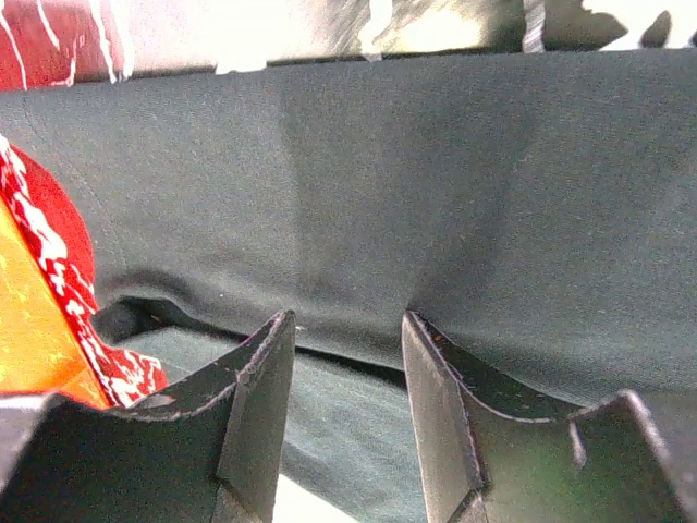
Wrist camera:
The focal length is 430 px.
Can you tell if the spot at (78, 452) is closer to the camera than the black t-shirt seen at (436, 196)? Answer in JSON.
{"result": true}

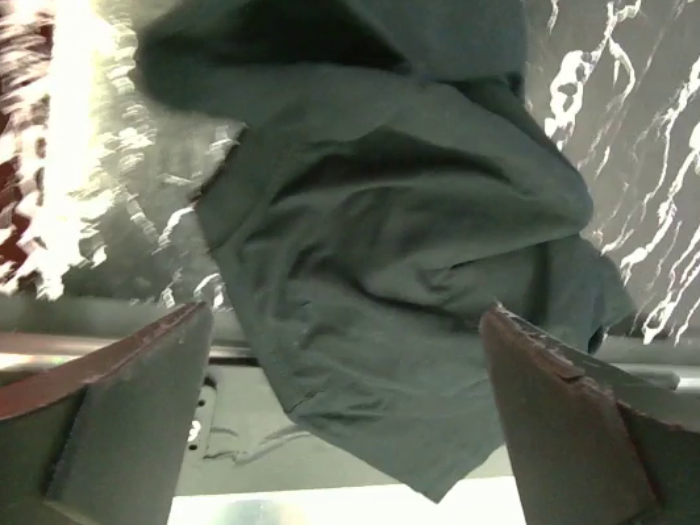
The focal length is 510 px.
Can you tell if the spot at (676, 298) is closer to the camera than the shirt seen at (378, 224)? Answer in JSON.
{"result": false}

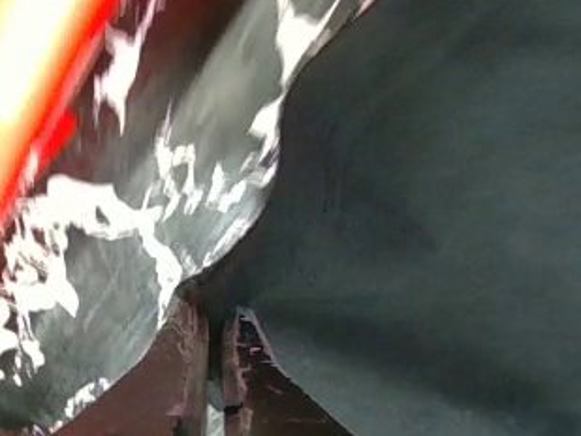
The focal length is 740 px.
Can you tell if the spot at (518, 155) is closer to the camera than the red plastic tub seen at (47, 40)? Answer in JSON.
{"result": false}

